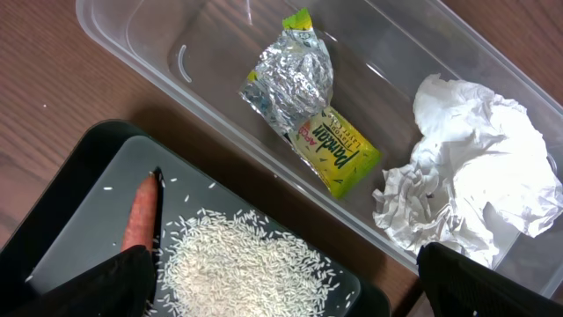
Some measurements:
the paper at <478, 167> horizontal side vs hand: right
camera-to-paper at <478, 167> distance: 206 mm
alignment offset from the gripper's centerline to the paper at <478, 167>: right 142 mm / down 24 mm
